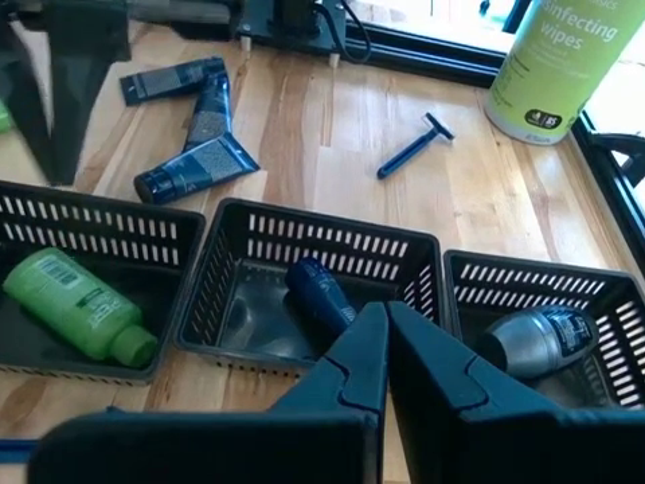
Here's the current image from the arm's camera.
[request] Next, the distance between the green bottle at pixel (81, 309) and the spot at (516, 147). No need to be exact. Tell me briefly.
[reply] About 45 centimetres, straight-line.
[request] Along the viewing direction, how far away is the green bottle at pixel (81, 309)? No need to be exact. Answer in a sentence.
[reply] The green bottle at pixel (81, 309) sits about 26 centimetres away.
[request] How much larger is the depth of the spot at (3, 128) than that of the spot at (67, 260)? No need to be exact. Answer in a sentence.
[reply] The spot at (3, 128) is 9 centimetres farther back.
